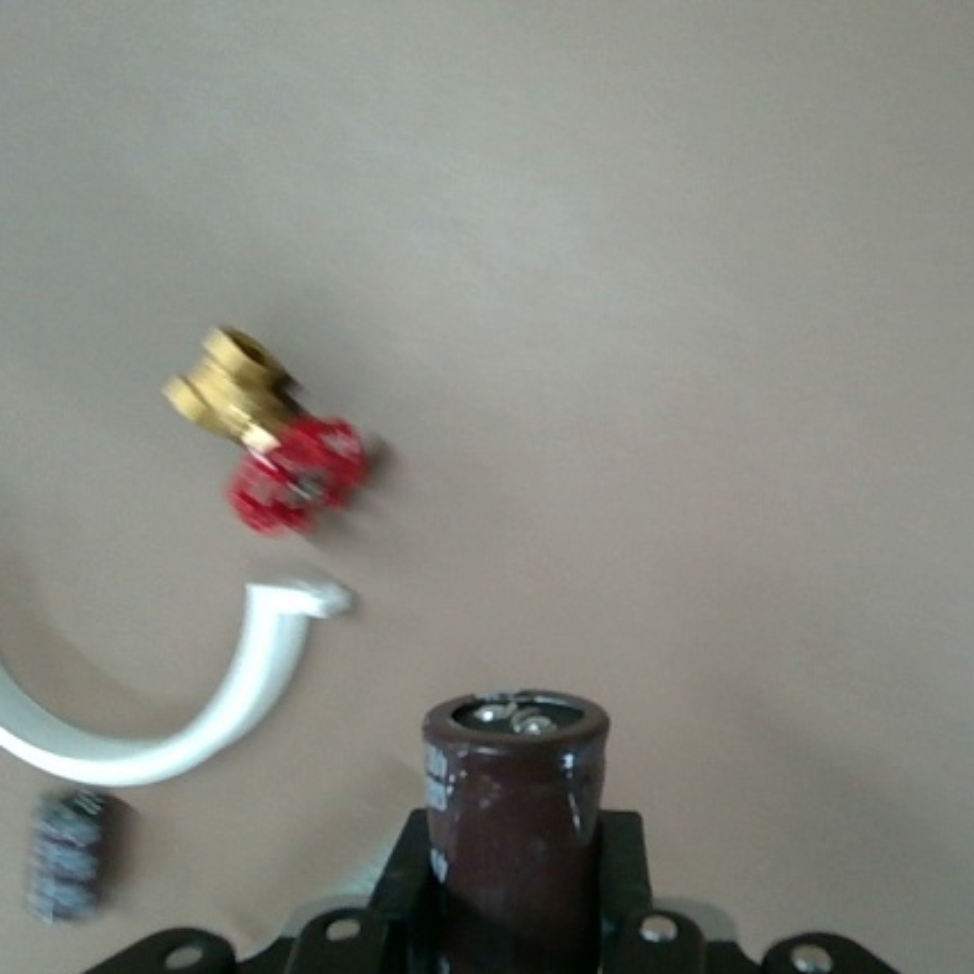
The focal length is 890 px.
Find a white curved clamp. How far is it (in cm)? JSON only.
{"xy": [92, 756], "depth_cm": 36.0}
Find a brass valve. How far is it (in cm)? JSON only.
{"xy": [272, 429], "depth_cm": 31.8}
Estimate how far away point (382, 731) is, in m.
0.354
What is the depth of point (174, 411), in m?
0.350
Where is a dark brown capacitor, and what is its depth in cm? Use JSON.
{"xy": [518, 799], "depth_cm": 13.2}
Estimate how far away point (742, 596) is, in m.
0.324
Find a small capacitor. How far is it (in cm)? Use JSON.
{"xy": [71, 854], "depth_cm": 36.0}
